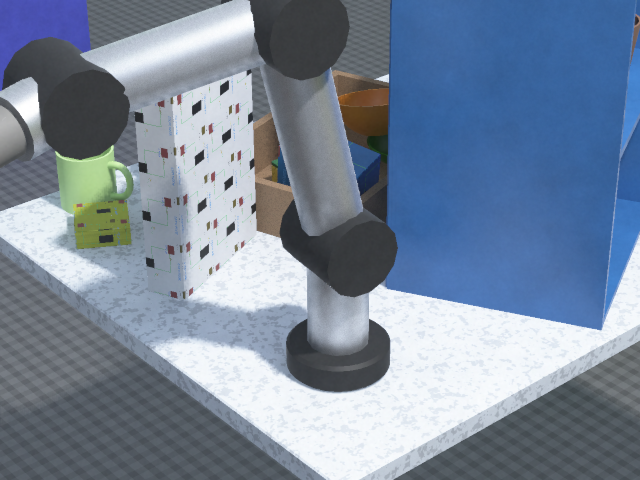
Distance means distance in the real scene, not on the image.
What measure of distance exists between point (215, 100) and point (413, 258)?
31.4 cm

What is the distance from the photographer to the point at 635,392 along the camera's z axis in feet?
9.94

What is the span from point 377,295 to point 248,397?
10.48 inches

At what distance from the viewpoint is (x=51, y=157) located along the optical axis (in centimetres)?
400.1

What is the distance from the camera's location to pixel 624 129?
1721mm

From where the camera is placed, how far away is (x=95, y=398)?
3025 millimetres

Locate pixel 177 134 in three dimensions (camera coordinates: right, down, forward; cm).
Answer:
(-16.9, -12.5, 173.4)

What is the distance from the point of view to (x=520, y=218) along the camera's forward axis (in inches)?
68.66

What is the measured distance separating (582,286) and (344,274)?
1.086ft

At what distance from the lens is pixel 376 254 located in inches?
63.30

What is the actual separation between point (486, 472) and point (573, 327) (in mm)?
1078

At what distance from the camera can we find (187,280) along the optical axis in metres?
1.84

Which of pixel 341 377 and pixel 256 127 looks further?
pixel 256 127

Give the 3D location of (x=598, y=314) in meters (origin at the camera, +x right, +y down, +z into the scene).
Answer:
(0.336, 0.090, 1.767)

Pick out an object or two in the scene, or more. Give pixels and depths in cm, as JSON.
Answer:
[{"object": "bowl", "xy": [366, 116], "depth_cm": 211.3}, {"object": "box", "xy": [196, 182], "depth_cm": 180.2}]

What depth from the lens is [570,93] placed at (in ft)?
5.40

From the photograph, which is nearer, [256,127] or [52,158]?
[256,127]

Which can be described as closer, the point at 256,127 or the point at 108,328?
the point at 108,328
